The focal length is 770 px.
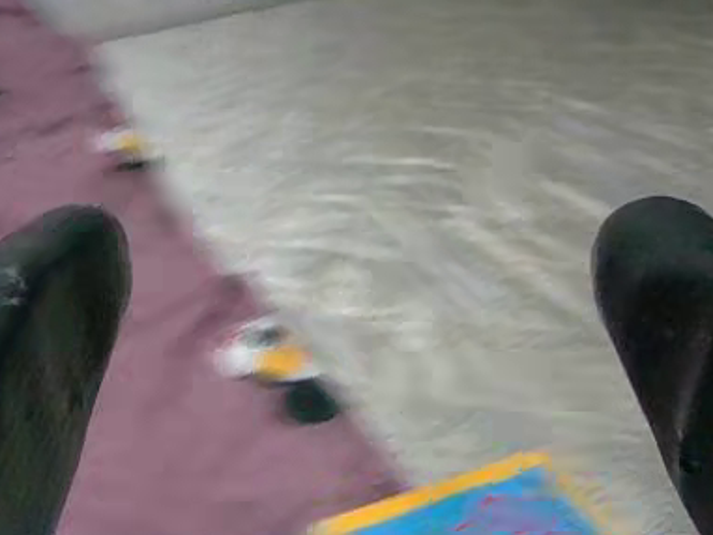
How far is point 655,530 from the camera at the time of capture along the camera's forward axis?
0.53 m

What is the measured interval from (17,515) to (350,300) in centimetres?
66.6

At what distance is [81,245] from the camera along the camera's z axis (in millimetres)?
86

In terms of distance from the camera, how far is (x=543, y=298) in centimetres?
72.4

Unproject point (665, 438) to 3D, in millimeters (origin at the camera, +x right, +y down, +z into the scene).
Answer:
(35, 20, 92)

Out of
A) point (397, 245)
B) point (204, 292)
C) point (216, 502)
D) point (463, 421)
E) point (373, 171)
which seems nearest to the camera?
point (216, 502)

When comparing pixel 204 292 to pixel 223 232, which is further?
pixel 223 232

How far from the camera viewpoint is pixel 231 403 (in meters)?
0.60

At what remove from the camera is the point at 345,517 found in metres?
0.51

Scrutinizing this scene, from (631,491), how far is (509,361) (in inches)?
5.65

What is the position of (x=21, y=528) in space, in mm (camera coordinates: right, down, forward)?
(-32, 25, 73)

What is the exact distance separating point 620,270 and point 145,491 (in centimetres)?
49.5

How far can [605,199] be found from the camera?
85.9 cm

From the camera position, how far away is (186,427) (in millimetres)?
580

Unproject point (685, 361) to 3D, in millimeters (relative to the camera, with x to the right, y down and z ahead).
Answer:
(35, 10, 84)

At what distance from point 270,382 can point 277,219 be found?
0.923 ft

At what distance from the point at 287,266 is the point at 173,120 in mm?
417

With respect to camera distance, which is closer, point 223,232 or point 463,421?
point 463,421

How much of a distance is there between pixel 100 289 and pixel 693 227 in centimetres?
7.1

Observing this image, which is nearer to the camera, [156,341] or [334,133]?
[156,341]

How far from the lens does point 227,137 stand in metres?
1.03

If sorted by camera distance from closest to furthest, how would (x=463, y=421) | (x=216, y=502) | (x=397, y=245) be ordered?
(x=216, y=502), (x=463, y=421), (x=397, y=245)

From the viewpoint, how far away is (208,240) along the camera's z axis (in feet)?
2.73
